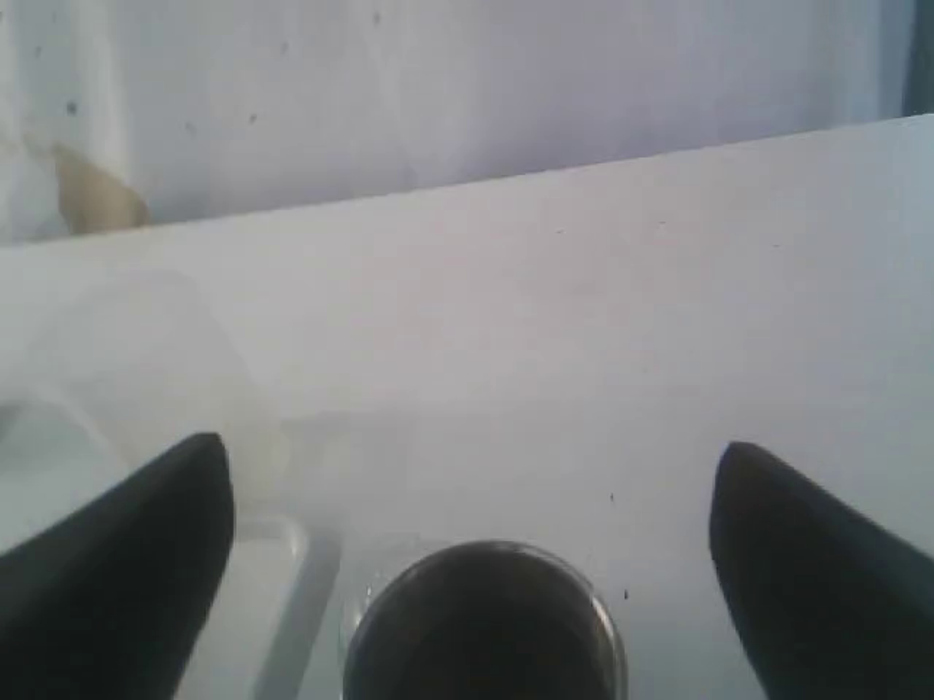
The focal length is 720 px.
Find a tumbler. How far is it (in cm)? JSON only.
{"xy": [482, 629], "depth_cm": 26.7}
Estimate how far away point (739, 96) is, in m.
0.718
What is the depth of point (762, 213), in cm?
59.1
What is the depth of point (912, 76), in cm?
69.3
